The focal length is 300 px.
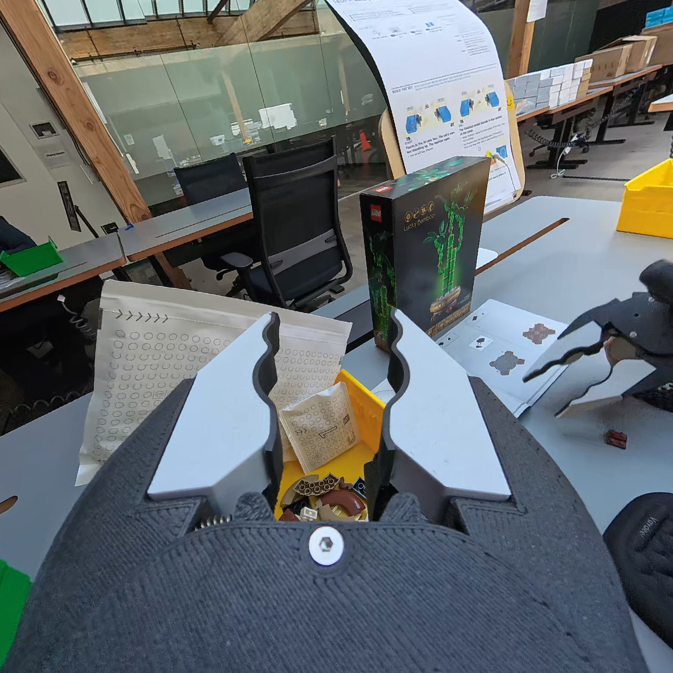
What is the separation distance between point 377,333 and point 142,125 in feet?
13.16

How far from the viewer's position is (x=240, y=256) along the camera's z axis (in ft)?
4.80

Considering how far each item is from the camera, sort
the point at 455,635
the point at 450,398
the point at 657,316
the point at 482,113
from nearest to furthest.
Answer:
the point at 455,635
the point at 450,398
the point at 657,316
the point at 482,113

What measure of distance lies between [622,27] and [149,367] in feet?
28.13

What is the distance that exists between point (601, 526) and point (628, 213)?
72.6 centimetres

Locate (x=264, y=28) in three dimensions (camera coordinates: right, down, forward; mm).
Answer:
(-849, -3573, 3490)

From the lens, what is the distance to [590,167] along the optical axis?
3.49 meters

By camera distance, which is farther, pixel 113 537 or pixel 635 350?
pixel 635 350

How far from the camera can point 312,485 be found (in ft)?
1.13

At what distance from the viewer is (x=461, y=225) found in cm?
44.5

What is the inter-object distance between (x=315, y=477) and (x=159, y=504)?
33.5 centimetres

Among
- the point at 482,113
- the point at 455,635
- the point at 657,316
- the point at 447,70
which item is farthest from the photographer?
the point at 482,113

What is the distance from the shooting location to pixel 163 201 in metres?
3.49

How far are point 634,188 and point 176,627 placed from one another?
100.9 centimetres

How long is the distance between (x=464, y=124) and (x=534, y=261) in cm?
32.8

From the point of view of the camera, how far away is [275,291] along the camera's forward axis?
1405 mm

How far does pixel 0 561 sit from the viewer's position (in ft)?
0.71

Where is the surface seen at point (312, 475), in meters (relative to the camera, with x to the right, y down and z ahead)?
(-0.031, 0.174, 0.366)

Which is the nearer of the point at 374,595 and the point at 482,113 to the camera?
the point at 374,595

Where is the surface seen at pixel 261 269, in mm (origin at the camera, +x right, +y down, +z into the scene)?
(-398, -348, 1565)

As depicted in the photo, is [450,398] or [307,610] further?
[450,398]

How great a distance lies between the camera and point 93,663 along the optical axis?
3.8 cm

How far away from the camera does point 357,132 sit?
444.6 centimetres
